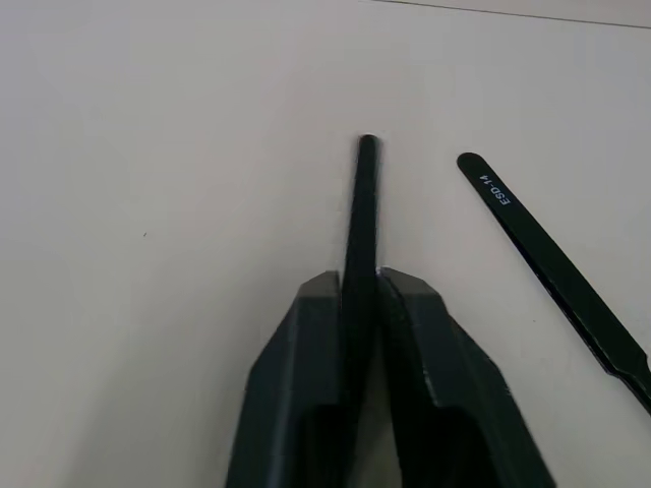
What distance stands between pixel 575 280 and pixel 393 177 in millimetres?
59

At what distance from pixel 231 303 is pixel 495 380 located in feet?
0.211

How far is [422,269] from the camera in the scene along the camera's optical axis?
10.9 centimetres

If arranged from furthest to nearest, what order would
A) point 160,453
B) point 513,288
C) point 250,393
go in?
point 513,288, point 160,453, point 250,393

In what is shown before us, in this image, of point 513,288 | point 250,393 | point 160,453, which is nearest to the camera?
point 250,393

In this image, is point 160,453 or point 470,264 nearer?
point 160,453

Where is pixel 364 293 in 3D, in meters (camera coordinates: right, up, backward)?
(0.009, -0.012, -0.095)

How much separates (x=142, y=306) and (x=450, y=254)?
0.083 meters

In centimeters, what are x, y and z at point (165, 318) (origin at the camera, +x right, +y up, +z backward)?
(-4.0, -1.9, -9.9)

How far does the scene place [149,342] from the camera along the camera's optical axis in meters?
0.096

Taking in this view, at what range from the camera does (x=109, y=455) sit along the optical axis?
83mm

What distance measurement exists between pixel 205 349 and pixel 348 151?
76 millimetres

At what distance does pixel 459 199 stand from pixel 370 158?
30 mm

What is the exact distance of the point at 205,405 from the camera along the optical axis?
0.289 feet

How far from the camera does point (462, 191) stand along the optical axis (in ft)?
0.412

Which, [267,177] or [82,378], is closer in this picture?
[82,378]

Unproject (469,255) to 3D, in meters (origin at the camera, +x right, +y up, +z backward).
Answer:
(0.041, -0.004, -0.113)

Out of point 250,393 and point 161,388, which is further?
point 161,388

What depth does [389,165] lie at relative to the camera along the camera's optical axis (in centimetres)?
13.0

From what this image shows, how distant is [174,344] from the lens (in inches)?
3.77

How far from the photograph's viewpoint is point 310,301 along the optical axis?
0.238 feet

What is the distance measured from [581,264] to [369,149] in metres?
0.070

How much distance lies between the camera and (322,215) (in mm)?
118
